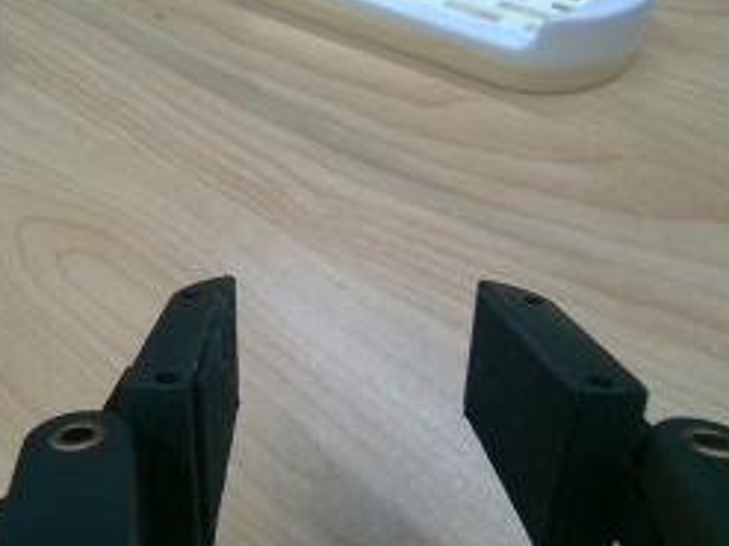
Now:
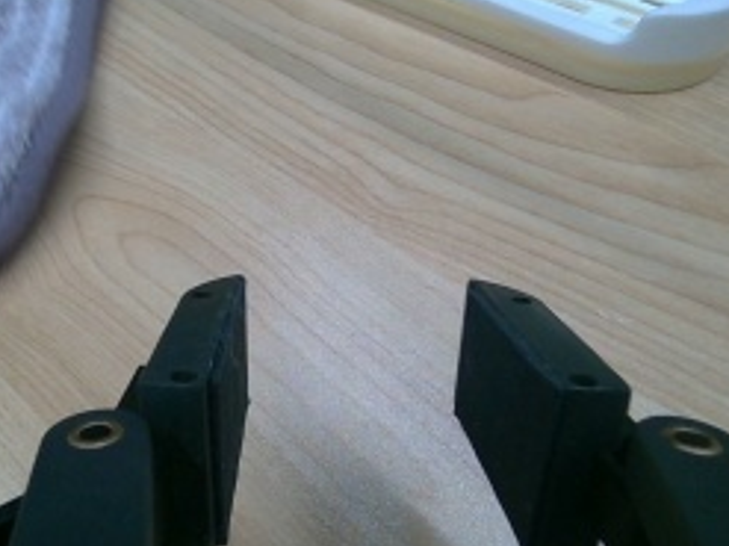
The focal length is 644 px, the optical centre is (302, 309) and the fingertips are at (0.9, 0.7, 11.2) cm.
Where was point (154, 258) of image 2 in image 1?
[89, 273]
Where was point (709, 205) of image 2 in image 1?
[609, 196]
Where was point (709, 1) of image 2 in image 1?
[607, 5]
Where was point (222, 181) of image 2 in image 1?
[154, 198]
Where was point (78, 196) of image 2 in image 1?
[19, 218]
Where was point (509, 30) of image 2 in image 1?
[428, 41]
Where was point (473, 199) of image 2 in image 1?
[388, 202]
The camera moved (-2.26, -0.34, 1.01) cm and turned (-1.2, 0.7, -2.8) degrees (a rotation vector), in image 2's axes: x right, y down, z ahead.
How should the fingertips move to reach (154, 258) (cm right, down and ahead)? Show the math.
Match in image 1: (89, 273)
Lens distortion: small
Corrected for the turn = (89, 273) rotated by (1.2, -0.7, 2.8) degrees = (82, 249)
Disparity in x = 82 − 154 = -72 px
Pixels from centre = 82 − 302 = -220 px
Depth = (focal length × move right − pixels from centre × move ahead) ÷ disparity = (644 × (-2.26) − (-220) × 1.01) ÷ (-72) = (-1455.44 − (-222.2)) ÷ (-72) = -1233.24 ÷ (-72) = 17.1 cm
Right of the camera = (x − centre x) × depth ÷ focal length = (154 − 302) × 17.1 ÷ 644 = -3.9 cm
Down from the camera = (y − centre y) × depth ÷ focal length = (258 − 309) × 17.1 ÷ 644 = -1.4 cm
From the fingertips = (right, down, depth) − fingertips = (-3.9, -1.4, 17.1) − (0.9, 0.7, 11.2) = (-4.8, -2.1, 5.9) cm
Is that point where the fingertips would close? no
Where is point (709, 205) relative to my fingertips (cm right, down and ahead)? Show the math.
Match in image 1: (609, 196)
Lens distortion: small
Corrected for the turn = (609, 196) rotated by (1.2, -0.7, 2.8) degrees = (606, 198)
Disparity in x = 606 − 709 = -103 px
Pixels from centre = 606 − 302 = 304 px
Depth = (focal length × move right − pixels from centre × move ahead) ÷ disparity = (644 × (-2.26) − 304 × 1.01) ÷ (-103) = (-1455.44 − 307.04) ÷ (-103) = -1762.48 ÷ (-103) = 17.1 cm
Right of the camera = (x − centre x) × depth ÷ focal length = (709 − 302) × 17.1 ÷ 644 = 10.8 cm
Down from the camera = (y − centre y) × depth ÷ focal length = (205 − 309) × 17.1 ÷ 644 = -2.8 cm
From the fingertips = (right, down, depth) − fingertips = (10.8, -2.8, 17.1) − (0.9, 0.7, 11.2) = (9.9, -3.5, 5.9) cm
Is that point where the fingertips would close? no
